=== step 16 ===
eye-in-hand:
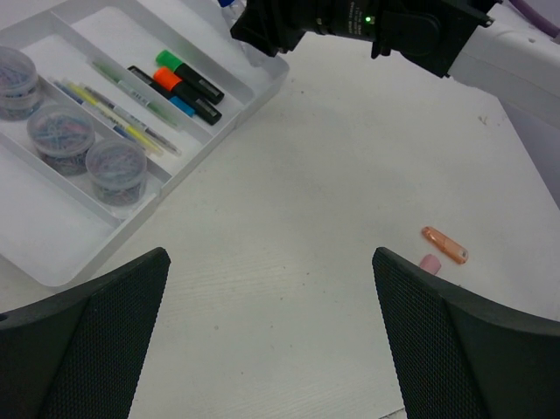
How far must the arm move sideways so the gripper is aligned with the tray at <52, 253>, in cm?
left: 23.4

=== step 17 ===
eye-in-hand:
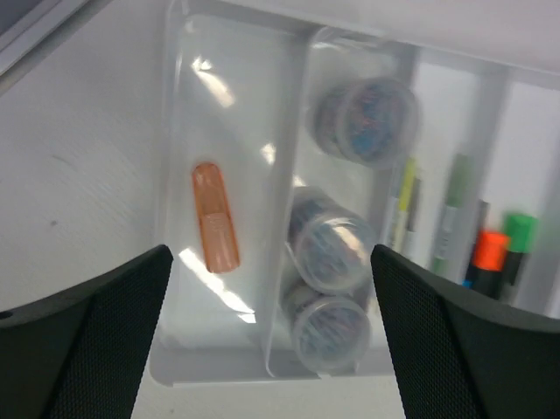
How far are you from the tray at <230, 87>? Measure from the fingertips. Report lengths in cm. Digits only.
15.5

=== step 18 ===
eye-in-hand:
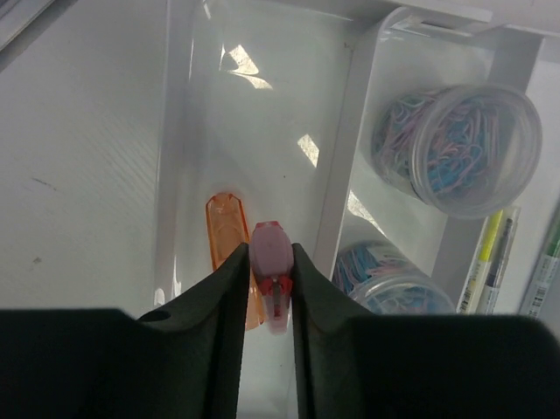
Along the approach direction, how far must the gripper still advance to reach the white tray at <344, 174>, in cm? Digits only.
5.3

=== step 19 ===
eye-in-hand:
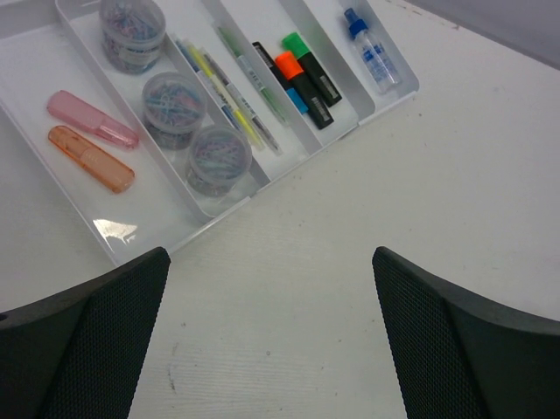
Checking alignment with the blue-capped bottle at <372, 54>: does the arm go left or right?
right

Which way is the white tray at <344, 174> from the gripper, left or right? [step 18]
right

